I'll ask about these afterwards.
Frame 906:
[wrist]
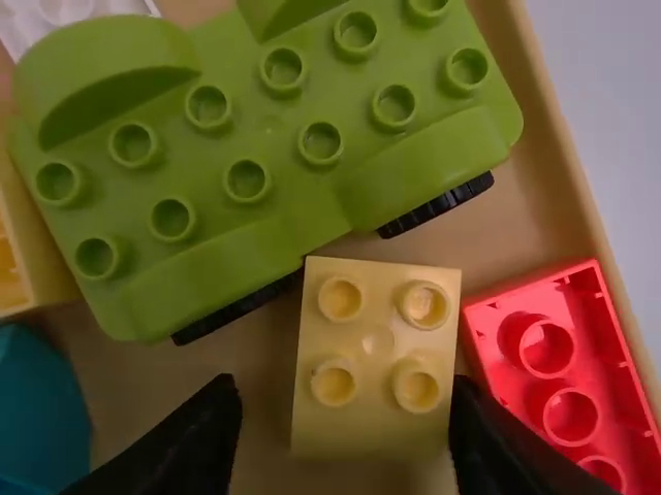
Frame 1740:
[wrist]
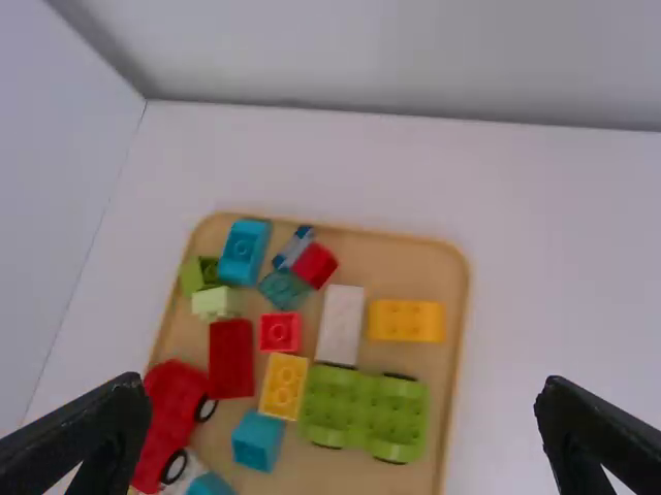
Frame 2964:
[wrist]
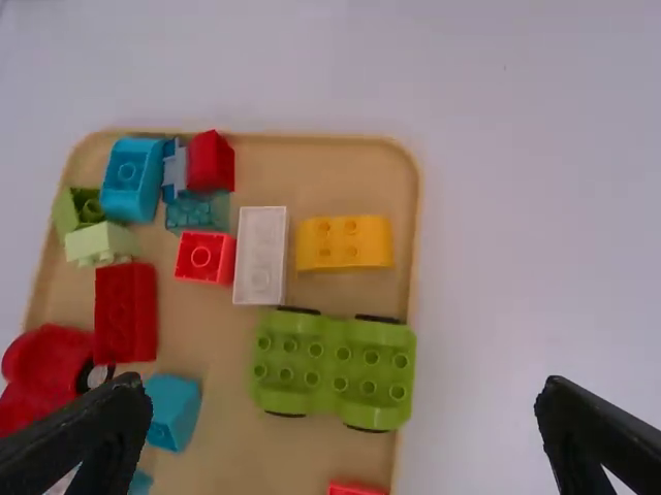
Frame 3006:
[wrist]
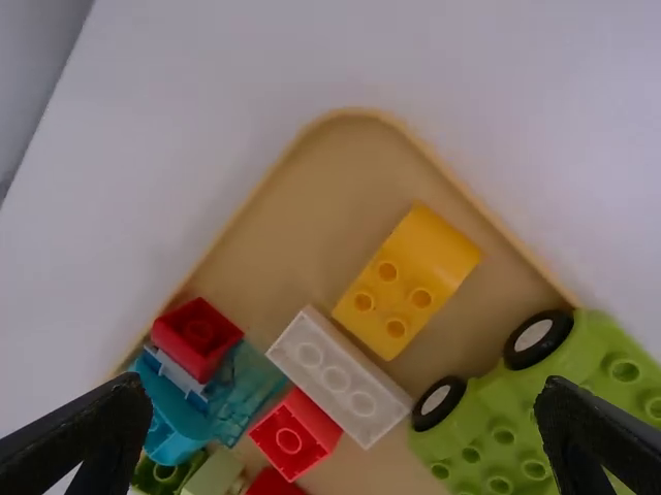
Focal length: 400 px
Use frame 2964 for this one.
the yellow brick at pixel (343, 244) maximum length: 6.1 centimeters
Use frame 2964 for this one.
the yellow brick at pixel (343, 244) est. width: 3.3 centimeters
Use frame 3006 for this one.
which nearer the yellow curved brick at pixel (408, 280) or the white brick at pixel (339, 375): the yellow curved brick
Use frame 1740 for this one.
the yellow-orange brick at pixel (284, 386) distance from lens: 32.1 centimeters
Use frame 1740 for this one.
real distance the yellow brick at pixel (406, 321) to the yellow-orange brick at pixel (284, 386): 11.0 centimeters
